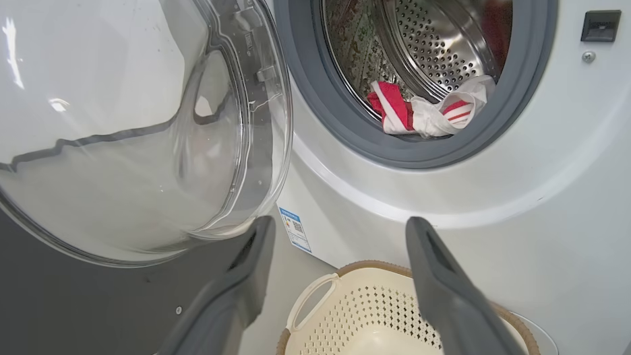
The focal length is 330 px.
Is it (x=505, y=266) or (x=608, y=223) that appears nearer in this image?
(x=608, y=223)

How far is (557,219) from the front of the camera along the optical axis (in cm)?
30.6

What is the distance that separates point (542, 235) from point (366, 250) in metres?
0.287

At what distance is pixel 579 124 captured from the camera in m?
0.266

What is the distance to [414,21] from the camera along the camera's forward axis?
2.124 feet

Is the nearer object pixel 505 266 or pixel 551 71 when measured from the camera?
pixel 551 71

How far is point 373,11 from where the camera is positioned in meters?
0.647

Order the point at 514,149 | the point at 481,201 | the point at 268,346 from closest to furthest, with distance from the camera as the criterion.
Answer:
the point at 514,149 < the point at 481,201 < the point at 268,346

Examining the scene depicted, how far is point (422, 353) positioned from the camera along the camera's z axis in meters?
0.503

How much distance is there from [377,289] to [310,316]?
0.122 m

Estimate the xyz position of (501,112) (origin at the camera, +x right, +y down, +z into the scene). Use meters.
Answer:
(0.177, -0.062, 0.307)

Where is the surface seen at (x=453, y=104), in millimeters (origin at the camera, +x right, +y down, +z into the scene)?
(174, -93, 411)

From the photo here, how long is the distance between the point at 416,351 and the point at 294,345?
0.654ft

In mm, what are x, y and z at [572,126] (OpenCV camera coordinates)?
(220, -43, 271)

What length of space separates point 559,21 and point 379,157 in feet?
0.833

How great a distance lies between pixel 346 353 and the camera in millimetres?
529

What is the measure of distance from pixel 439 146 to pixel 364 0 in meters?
0.406

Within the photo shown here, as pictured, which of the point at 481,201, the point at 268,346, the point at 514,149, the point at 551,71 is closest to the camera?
the point at 551,71

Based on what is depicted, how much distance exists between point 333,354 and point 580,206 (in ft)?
1.323

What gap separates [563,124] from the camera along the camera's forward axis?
27.5 centimetres

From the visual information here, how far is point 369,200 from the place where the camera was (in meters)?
0.504

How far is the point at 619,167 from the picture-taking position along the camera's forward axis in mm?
248
